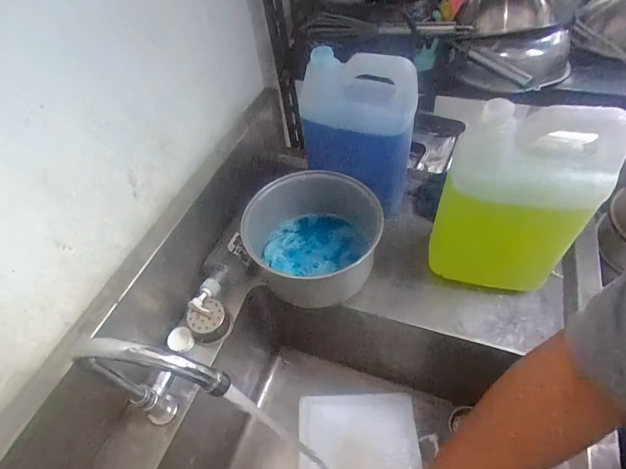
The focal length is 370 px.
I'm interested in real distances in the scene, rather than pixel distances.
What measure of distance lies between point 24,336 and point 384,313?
50.1 centimetres

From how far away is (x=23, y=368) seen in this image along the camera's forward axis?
0.444 meters

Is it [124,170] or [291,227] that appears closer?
[124,170]

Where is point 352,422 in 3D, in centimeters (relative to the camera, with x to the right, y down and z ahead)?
(8.5, 40.4, 80.3)

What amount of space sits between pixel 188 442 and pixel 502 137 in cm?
78.3

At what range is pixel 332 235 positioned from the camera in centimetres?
74.1

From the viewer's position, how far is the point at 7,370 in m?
0.429

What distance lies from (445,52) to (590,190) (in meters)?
0.370

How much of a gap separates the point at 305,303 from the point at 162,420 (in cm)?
28.3

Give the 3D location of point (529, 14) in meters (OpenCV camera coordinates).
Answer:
(0.366, -0.371, 0.630)

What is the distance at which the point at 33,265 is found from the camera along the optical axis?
429mm

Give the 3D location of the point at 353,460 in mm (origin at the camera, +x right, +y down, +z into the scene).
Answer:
(85, 468, 771)

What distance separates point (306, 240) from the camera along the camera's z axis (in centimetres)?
73.7

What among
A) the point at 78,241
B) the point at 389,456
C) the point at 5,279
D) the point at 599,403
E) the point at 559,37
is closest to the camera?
the point at 599,403

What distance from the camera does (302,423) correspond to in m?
0.802

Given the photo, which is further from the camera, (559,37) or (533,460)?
(559,37)

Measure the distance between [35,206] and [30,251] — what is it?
0.052 meters

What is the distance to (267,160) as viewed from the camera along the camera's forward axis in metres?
0.889

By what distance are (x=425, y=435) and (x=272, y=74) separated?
2.721 feet

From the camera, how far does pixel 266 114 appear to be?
2.797 ft

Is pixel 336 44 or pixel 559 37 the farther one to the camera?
pixel 336 44

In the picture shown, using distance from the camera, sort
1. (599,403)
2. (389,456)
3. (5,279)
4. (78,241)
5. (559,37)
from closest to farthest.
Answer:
(599,403) → (5,279) → (78,241) → (559,37) → (389,456)

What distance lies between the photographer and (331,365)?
0.912 m
